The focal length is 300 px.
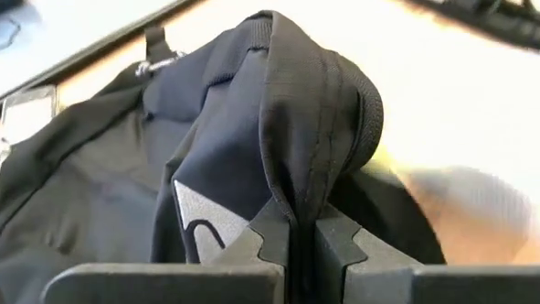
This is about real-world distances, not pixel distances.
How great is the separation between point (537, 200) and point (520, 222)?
3.7 centimetres

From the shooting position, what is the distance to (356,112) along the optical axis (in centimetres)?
10.2

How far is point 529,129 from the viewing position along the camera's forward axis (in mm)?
365

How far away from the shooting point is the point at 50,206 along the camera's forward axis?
1.004ft

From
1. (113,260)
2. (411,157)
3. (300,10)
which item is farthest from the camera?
(300,10)

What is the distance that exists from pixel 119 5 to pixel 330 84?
0.640 meters

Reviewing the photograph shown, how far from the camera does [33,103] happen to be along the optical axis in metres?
0.414

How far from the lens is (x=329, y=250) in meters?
0.067

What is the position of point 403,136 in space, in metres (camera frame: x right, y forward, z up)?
(0.167, 0.372, 0.019)

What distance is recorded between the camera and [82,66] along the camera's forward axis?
472 millimetres

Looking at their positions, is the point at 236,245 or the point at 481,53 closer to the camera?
the point at 236,245

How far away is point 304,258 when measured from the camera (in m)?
0.084

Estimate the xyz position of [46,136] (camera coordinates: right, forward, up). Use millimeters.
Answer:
(-255, 331, 17)

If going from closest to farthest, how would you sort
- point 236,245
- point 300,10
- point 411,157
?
1. point 236,245
2. point 411,157
3. point 300,10

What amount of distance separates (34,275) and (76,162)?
4.82 inches

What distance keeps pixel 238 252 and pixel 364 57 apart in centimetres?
44.7

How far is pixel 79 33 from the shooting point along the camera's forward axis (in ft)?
1.770

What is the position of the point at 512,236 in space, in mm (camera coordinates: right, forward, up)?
(248, 302, -87)

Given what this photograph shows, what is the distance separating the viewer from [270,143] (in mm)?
88

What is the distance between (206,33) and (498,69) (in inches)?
17.74

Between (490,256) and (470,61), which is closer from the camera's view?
(490,256)
